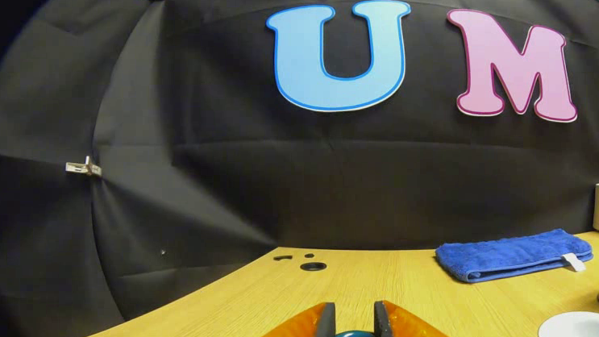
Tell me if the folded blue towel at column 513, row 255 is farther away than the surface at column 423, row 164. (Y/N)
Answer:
N
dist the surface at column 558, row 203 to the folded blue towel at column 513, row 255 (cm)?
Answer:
approximately 28.3 cm
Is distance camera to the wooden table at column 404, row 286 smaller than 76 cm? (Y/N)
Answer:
Y
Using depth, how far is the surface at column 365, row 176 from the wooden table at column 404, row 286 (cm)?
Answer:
approximately 29.0 cm
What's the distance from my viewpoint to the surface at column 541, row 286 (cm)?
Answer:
approximately 22.3 cm
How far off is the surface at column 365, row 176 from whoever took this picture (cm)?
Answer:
approximately 56.5 cm
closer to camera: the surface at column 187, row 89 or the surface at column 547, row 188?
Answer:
the surface at column 547, row 188
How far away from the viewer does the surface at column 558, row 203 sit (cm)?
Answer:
approximately 41.1 cm
